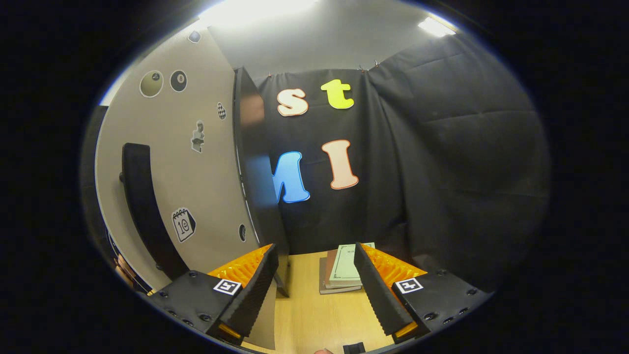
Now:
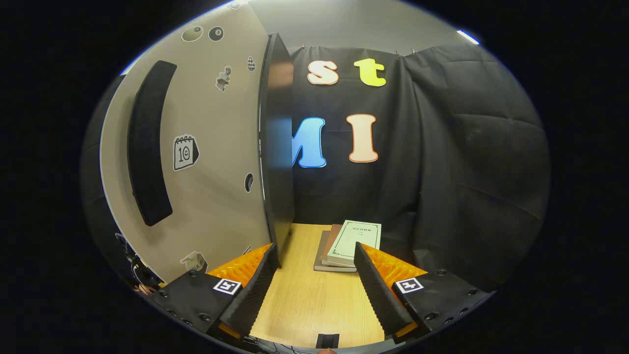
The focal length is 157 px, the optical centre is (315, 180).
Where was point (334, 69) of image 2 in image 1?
[302, 96]
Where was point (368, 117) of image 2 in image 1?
[342, 142]
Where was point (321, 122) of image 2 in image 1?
[298, 155]
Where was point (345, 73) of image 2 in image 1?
[314, 99]
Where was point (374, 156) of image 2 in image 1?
[355, 180]
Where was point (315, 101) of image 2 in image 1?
[289, 133]
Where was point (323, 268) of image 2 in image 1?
[329, 291]
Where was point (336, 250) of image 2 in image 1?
[337, 274]
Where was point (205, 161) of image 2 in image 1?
[201, 223]
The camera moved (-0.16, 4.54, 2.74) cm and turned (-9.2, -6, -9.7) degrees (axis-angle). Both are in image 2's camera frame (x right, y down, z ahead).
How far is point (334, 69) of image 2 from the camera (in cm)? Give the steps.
Same point in image 1: (302, 96)
Lens distortion: too large to triangulate
Depth: about 70.3 cm
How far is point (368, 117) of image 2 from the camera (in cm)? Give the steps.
Same point in image 1: (342, 142)
Lens distortion: too large to triangulate
Depth: about 72.4 cm
